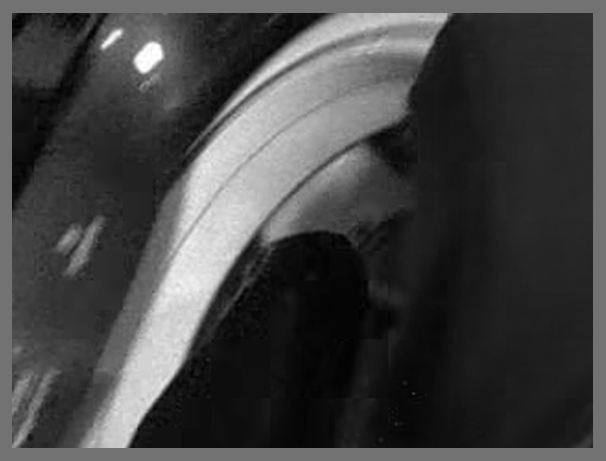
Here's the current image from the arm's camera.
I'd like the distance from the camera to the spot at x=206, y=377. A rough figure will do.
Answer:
7 centimeters
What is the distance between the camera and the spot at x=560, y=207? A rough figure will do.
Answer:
6 centimeters
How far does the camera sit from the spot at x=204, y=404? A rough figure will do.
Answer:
7 centimeters
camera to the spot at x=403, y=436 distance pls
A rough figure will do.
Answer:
8 centimeters
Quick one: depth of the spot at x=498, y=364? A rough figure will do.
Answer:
6 centimeters
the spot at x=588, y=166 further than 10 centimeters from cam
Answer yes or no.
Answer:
no
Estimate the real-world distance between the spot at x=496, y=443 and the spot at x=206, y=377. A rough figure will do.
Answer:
3 centimeters
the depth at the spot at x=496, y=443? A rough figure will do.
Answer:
6 centimeters
